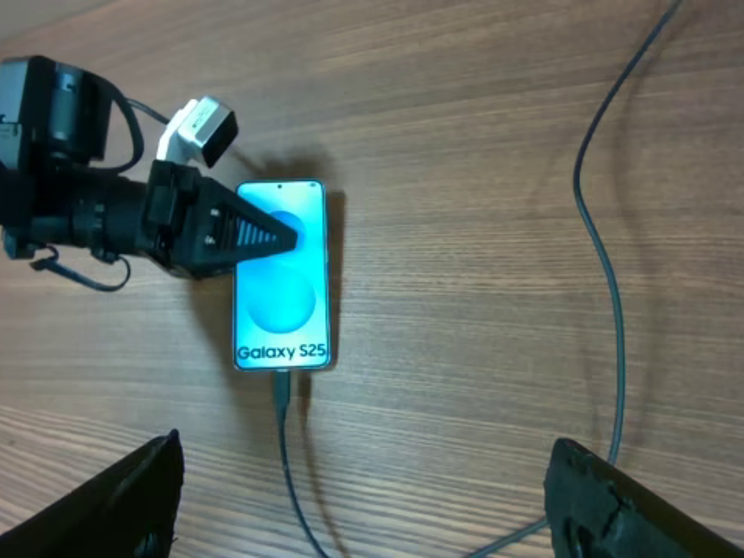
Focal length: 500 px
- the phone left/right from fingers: Left by 6.2 cm.
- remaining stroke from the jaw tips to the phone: 25.1 cm.
